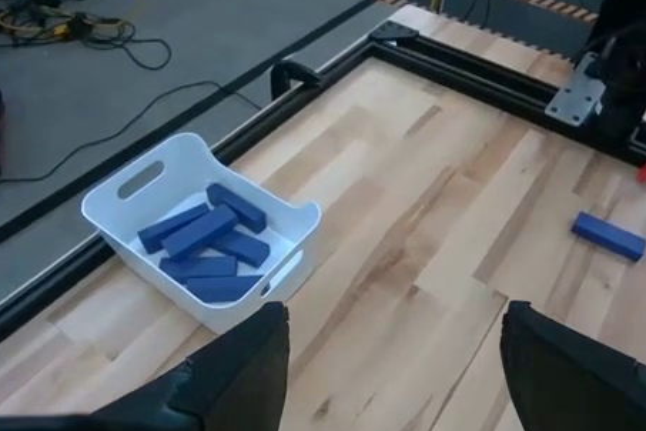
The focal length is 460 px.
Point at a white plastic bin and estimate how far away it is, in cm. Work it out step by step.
Position in the image: (159, 186)
Opposite edges: (131, 164), (293, 292)
Size in the image = √((293 - 131)² + (292 - 164)²) = 206 px
Physical size ≈ 20.7 cm
Distance from the camera = focal length · physical size / size in the image = 460 · 20.7 / 206 = 46.2 cm
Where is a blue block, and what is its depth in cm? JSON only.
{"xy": [596, 230], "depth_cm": 50.2}
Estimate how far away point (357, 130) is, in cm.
61.5
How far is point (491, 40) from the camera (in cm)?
75.6
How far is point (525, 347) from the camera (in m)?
0.091
